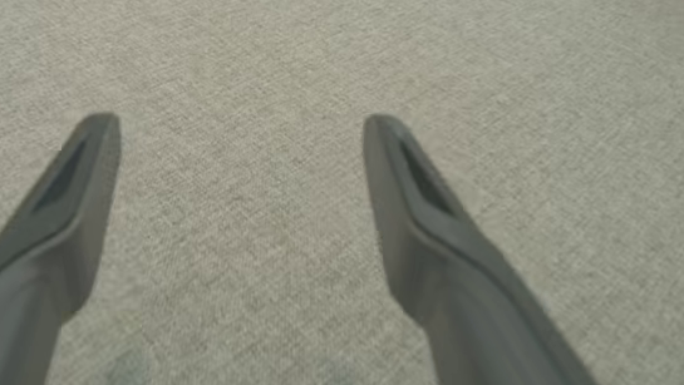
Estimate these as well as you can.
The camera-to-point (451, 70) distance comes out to 25 centimetres.
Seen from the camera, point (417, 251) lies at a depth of 9 centimetres.
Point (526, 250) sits 19 centimetres from the camera.
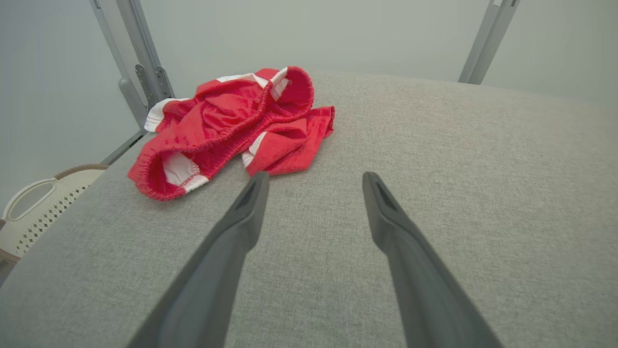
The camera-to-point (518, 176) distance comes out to 22 centimetres.
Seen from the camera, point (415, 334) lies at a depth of 6 centimetres.
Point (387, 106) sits 32 centimetres from the camera.
